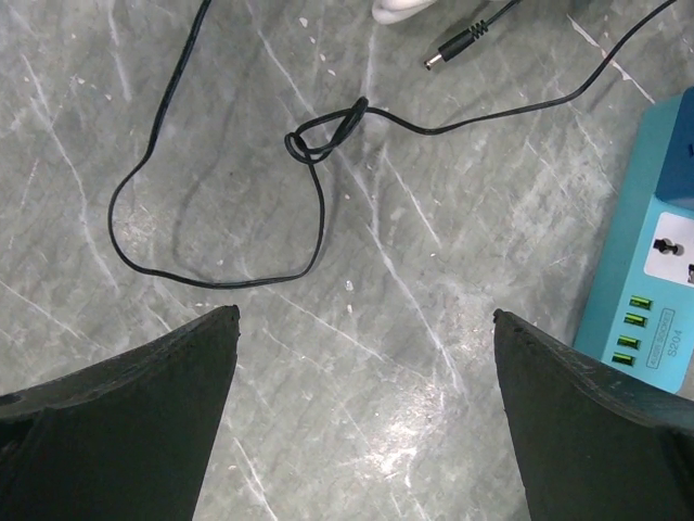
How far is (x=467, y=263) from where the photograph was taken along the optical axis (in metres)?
0.263

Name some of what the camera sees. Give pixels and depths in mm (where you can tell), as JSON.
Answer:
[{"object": "strip", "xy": [653, 282], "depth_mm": 231}, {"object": "barrel connector", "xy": [457, 49], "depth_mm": 235}, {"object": "thin black cable", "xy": [321, 206]}]

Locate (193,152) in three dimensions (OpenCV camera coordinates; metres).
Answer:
(-0.082, -0.058, 0.261)

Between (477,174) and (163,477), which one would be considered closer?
(163,477)

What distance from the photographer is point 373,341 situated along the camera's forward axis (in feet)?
0.878

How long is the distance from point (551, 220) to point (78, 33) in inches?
10.85

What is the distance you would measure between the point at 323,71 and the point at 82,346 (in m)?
0.202

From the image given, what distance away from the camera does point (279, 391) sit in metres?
0.271

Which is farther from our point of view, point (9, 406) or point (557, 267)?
point (557, 267)

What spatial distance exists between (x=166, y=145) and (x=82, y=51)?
0.064 metres

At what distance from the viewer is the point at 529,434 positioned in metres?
0.108

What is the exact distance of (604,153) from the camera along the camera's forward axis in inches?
10.07

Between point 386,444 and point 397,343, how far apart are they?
61mm

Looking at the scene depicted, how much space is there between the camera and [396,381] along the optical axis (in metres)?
0.270

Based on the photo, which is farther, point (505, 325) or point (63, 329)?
point (63, 329)

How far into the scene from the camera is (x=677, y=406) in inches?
2.83

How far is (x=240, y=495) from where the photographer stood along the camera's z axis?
27.7cm

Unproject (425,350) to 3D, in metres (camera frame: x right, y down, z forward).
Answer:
(0.046, 0.052, 0.268)
